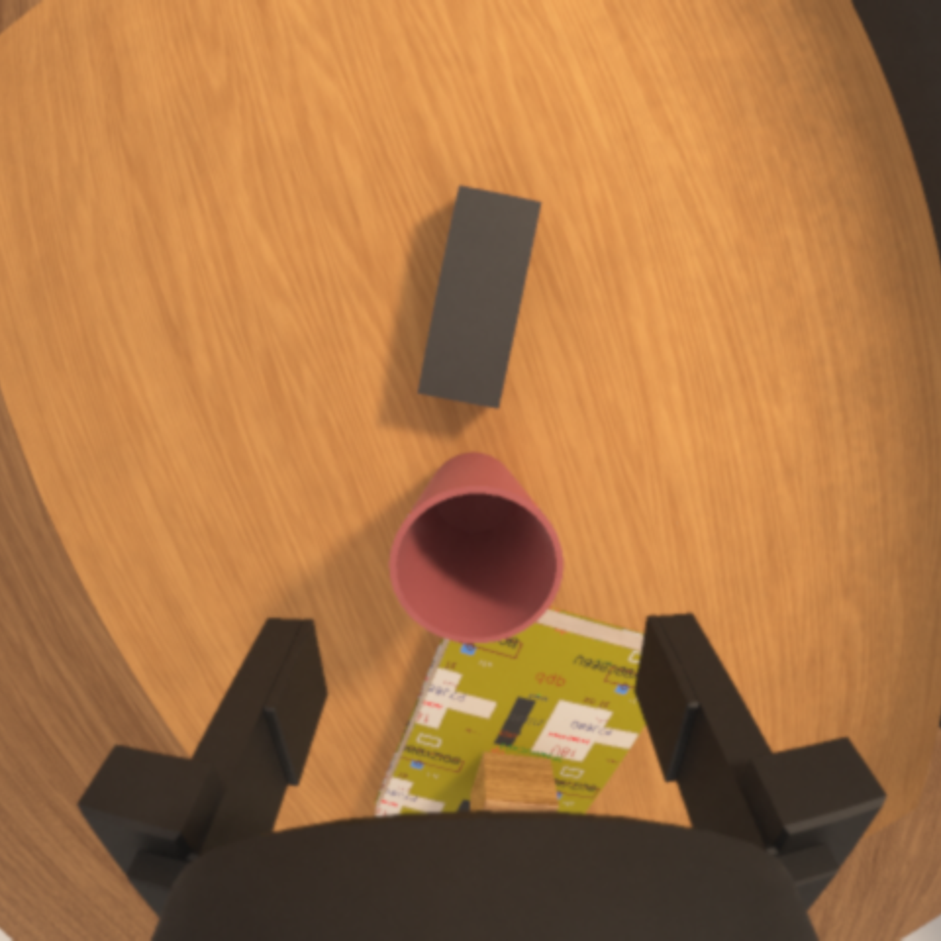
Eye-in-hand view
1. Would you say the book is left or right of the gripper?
Right
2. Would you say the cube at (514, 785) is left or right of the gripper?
Right
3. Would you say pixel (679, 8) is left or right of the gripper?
Right
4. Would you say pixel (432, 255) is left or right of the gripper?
Left
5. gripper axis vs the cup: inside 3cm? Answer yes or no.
No
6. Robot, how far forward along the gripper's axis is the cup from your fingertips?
Approx. 18.7cm
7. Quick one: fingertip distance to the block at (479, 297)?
Approx. 21.1cm
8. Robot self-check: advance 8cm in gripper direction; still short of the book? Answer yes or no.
Yes
